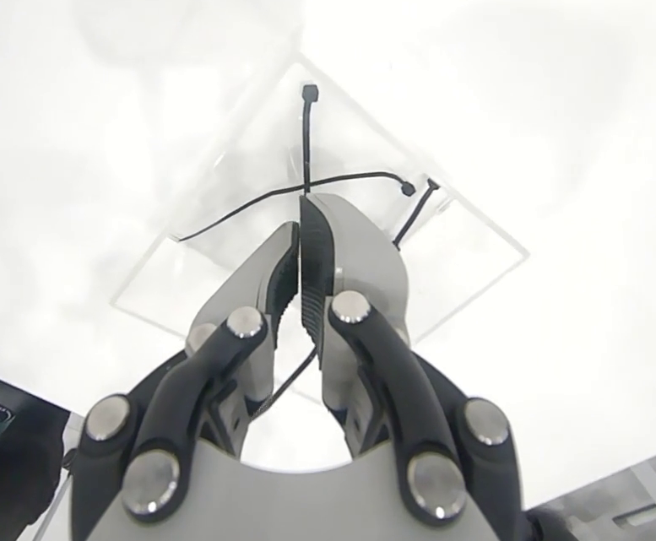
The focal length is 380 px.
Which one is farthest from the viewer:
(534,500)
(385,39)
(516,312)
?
(534,500)

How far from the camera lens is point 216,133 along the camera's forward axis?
12.7 cm

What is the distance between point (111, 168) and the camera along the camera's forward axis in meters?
0.131

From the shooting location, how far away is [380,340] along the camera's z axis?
0.276 feet

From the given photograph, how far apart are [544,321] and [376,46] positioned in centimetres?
16.0

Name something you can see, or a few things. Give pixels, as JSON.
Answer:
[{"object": "clear tray", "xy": [470, 273]}]

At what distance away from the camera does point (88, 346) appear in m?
0.185

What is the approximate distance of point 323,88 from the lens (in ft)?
0.400

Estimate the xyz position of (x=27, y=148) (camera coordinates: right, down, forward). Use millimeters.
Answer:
(-110, -45, 123)

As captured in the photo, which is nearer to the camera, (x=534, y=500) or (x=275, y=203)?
(x=275, y=203)

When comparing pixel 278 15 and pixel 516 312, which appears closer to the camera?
pixel 278 15

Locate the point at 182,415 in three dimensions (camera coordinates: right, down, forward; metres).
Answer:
(-0.027, 0.025, 0.070)

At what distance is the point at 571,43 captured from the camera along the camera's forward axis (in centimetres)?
12.2

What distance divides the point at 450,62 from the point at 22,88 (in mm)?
145

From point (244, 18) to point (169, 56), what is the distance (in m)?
0.028

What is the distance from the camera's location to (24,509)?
2.276 feet

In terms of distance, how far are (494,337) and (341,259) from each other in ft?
0.459

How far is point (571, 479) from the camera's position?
30.2 cm
